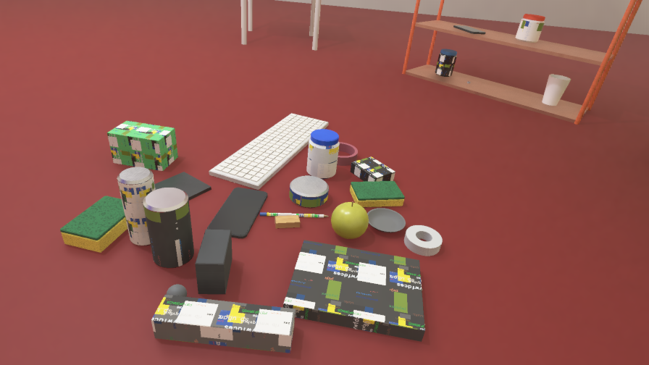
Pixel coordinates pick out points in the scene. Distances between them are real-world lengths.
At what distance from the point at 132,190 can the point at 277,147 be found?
17.87 inches

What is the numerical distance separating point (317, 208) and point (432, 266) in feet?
0.862

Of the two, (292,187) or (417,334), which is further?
(292,187)

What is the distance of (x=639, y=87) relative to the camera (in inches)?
81.54

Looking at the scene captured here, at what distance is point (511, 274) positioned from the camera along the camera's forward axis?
2.307 ft

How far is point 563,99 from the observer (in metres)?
1.727

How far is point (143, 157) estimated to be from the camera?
0.881 metres

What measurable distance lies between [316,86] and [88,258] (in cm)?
110.7

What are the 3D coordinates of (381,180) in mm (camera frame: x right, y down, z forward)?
(136, -4, 920)

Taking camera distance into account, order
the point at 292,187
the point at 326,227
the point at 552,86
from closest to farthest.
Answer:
the point at 326,227, the point at 292,187, the point at 552,86

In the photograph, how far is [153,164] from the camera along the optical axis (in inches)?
34.91

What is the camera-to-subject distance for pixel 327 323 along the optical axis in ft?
1.874

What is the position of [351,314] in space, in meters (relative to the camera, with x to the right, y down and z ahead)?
(0.039, 0.192, 0.559)

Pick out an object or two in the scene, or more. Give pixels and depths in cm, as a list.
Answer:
- bowl (386, 220): 80.3 cm
- box (143, 145): 86.4 cm
- sponge (96, 225): 66.1 cm

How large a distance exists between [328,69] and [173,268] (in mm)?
1362

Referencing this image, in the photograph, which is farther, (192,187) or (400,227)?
(192,187)

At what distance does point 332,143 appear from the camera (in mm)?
883

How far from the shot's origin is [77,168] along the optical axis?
869 mm
